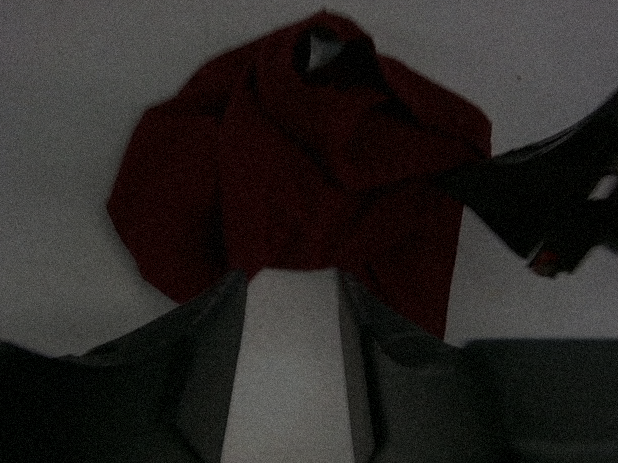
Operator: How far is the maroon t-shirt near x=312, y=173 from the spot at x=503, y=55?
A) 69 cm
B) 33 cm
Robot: B
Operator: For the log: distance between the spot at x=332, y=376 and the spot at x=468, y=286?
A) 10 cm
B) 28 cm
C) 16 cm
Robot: C
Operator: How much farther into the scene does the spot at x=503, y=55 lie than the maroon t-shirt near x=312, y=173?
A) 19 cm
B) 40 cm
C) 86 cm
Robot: A
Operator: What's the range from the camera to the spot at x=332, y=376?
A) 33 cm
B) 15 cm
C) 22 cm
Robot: A
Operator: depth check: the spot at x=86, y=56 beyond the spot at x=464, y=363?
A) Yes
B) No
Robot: A
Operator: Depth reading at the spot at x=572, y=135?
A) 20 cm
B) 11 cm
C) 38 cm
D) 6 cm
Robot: A
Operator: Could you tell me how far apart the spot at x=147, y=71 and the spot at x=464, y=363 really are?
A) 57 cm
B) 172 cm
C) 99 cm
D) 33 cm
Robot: D
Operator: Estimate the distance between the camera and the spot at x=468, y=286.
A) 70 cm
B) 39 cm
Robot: B
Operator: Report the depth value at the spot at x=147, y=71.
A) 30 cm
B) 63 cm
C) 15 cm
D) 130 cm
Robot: A
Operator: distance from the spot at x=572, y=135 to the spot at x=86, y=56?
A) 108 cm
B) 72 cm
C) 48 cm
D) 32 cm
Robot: D
